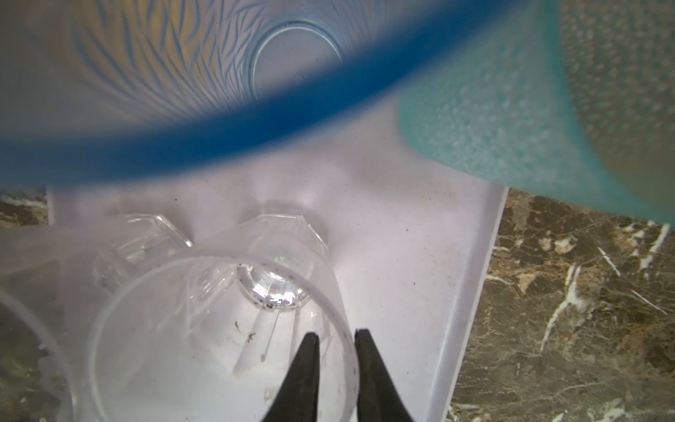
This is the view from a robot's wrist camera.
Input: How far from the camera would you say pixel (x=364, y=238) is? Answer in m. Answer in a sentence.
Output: Relative to the camera, pixel (x=364, y=238) sits at a depth of 0.160 metres.
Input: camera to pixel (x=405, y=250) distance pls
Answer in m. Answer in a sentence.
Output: Pixel (x=405, y=250) sits 0.163 metres from the camera.
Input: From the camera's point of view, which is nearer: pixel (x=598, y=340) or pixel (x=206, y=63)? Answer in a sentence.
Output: Of pixel (x=598, y=340) and pixel (x=206, y=63), the lower depth value goes to pixel (x=206, y=63).
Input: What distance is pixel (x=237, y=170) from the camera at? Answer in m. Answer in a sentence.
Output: From where the picture was taken, pixel (x=237, y=170) is about 0.148 metres away.
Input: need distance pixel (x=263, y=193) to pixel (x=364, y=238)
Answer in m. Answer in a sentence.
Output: A string stretched from pixel (x=263, y=193) to pixel (x=364, y=238) would measure 0.072 metres.
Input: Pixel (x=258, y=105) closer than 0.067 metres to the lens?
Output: No
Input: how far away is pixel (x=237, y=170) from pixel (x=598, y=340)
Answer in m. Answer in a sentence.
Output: The segment joining pixel (x=598, y=340) and pixel (x=237, y=170) has a length of 0.299 metres.
